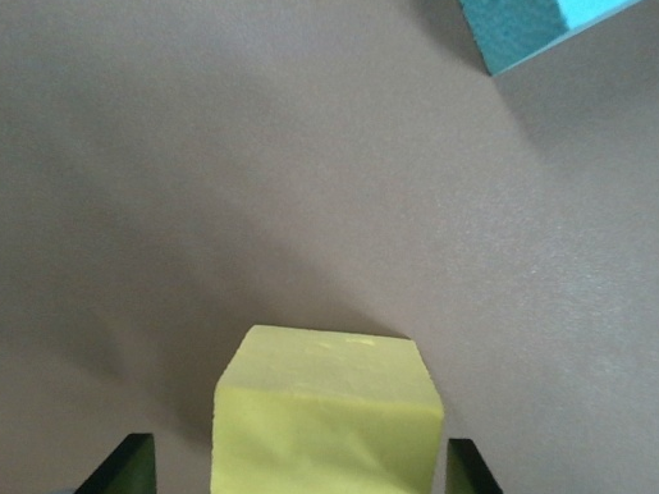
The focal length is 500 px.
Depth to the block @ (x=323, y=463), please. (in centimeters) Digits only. 13.0
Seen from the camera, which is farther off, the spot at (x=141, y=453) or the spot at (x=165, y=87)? spot at (x=165, y=87)
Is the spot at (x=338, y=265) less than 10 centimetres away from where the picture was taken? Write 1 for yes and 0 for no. 0
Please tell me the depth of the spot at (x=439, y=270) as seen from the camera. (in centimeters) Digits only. 18.3
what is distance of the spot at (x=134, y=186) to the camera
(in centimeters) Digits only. 18.0
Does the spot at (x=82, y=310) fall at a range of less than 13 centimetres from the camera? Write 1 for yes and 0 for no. 0
